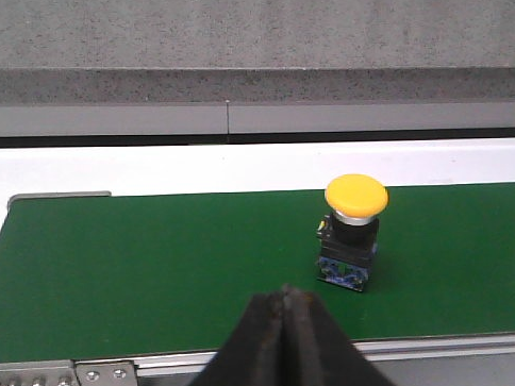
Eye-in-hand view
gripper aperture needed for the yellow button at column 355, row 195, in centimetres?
3.8
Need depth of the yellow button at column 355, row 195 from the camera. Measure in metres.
0.318
